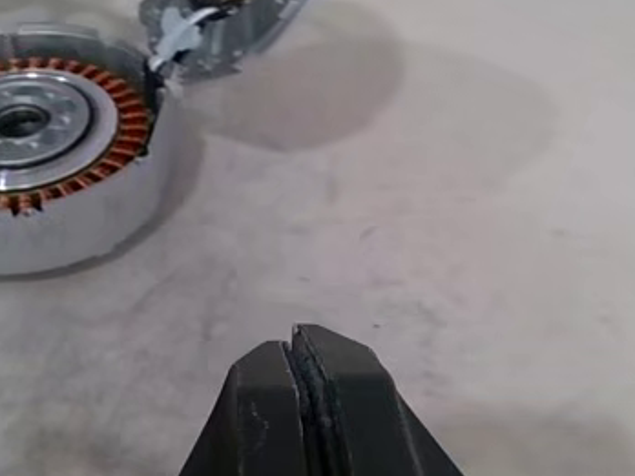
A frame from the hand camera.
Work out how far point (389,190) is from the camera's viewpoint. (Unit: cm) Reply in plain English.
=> The distance between the lens and point (389,190) is 24.1 centimeters.
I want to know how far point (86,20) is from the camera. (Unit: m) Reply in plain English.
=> In this image, the depth of point (86,20) is roughly 0.305 meters.
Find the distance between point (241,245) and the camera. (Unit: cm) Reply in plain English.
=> The estimated depth of point (241,245) from the camera is 21.9 centimeters.
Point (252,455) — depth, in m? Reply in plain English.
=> In this image, the depth of point (252,455) is roughly 0.068 meters.
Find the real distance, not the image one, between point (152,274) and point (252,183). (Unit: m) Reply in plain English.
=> From point (152,274) to point (252,183) it is 0.050 meters.
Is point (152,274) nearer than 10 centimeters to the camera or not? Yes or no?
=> No.
